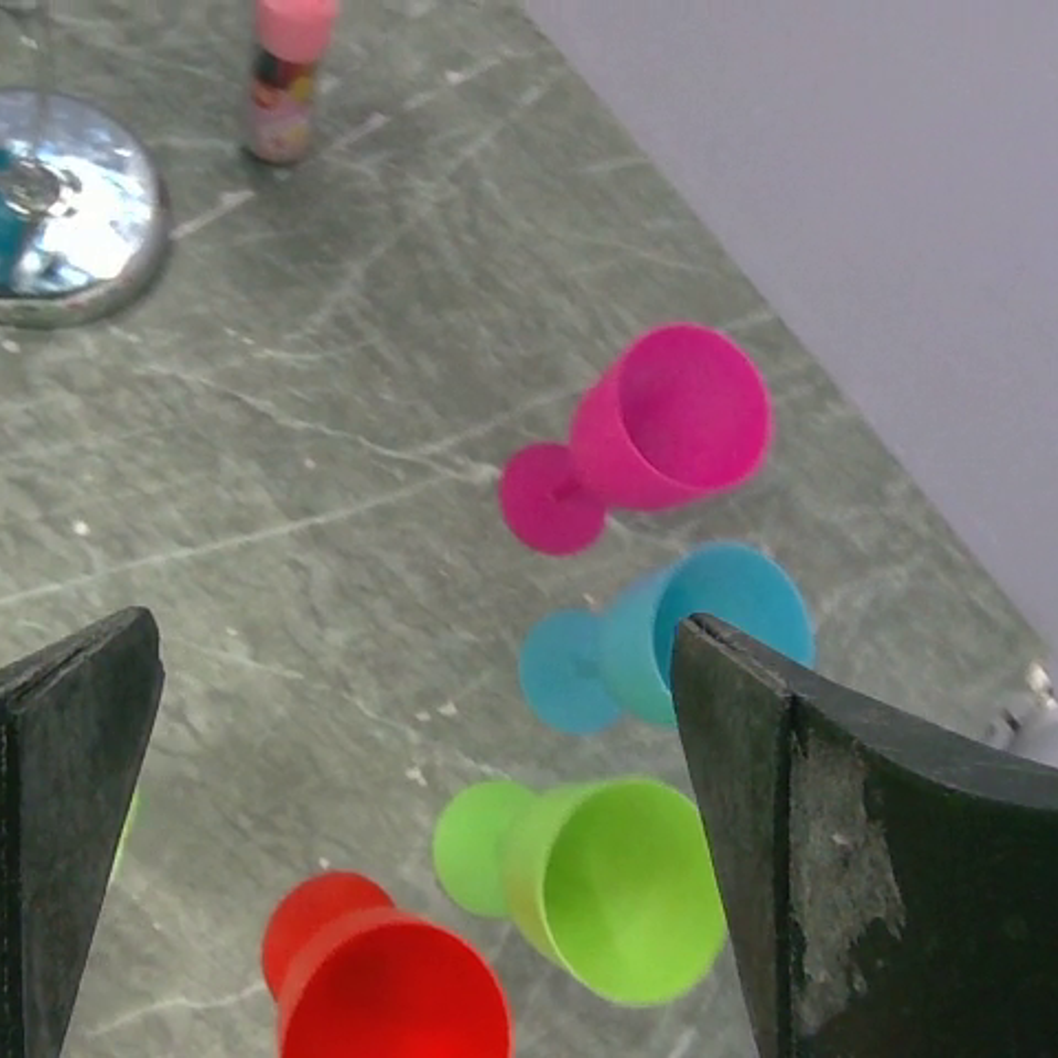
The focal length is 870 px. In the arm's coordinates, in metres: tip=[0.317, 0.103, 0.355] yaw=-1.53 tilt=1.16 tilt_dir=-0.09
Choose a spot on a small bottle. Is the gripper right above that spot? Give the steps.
Small bottle: pixel (292, 56)
Where the gripper would land: (263, 711)
Error right in the picture ≈ -0.013 m (as if seen from straight overhead; perspective puts the point's pixel right of the landing spot)
Error up in the picture ≈ 0.341 m
Picture right, in the arm's axes = (cos(yaw), sin(yaw)) = (cos(-1.53), sin(-1.53)) = (0.041, -0.999)
Picture up, in the arm's axes = (-sin(yaw), cos(yaw)) = (0.999, 0.041)
Move = error right · picture right + error up · picture up = -0.013 · (0.041, -0.999) + 0.341 · (0.999, 0.041) = (0.340, 0.027) m
New position = tip + move = (0.317, 0.103) + (0.340, 0.027) = (0.657, 0.130) m
Length of the move = √(0.340² + 0.027²) = 0.341 m
Lined up (within 0.02 m)? 0.341 ≥ 0.02, so no
